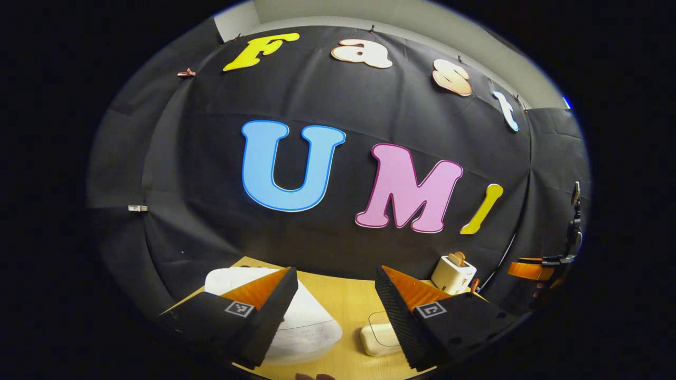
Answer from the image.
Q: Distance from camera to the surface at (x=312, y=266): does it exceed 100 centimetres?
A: no
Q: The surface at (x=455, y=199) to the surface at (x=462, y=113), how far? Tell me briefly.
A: Just about 38.4 centimetres.
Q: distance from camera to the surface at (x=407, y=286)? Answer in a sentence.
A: It's roughly 9.8 centimetres from the lens.
